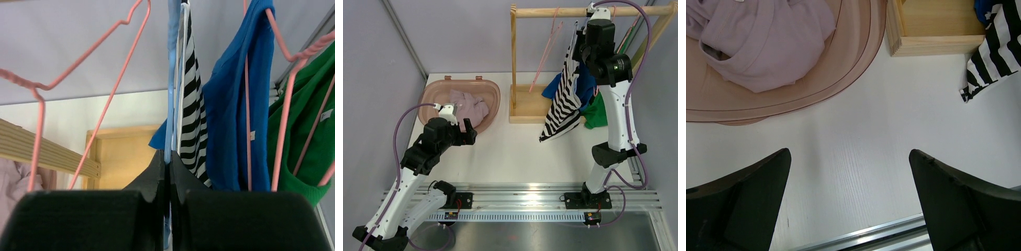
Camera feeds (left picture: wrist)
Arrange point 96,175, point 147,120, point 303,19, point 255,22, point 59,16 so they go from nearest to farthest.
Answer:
point 255,22
point 59,16
point 303,19
point 96,175
point 147,120

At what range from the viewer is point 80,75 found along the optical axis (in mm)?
601

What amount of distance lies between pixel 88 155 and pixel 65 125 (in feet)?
0.578

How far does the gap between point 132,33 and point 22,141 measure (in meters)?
0.322

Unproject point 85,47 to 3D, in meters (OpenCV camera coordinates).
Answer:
(-0.207, -0.197, 0.501)

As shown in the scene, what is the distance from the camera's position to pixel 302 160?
0.785 feet

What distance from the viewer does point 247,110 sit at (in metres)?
0.263

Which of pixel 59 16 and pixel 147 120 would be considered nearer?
pixel 59 16

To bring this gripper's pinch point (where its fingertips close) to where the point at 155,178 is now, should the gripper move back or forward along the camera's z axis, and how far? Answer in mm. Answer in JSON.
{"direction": "back", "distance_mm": 59}

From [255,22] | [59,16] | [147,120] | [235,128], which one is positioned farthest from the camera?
[147,120]

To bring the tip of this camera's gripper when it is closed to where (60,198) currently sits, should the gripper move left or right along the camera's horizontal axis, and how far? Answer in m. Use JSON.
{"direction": "left", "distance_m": 0.016}

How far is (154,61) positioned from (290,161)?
16.90 inches

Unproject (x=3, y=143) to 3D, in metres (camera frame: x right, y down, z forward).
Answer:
(-0.219, 0.022, 0.267)

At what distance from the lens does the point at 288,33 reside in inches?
20.05

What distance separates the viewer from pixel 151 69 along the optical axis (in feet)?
1.964

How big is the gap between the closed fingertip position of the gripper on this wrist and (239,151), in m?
0.167

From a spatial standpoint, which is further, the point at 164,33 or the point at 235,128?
the point at 164,33

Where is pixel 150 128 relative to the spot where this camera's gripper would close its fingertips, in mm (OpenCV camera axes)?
(-52, -16, 449)

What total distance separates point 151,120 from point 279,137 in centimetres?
51.5

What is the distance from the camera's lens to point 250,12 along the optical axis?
0.242 m

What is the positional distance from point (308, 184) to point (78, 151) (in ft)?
1.983

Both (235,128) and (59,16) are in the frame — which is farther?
(59,16)

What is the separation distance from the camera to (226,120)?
1.151 ft

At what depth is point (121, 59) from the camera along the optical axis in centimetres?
54.8

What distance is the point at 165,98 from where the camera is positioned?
0.690 m

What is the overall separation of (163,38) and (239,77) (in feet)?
0.902

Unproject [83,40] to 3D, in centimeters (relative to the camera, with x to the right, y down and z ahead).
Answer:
(-20.2, -20.6, 47.7)
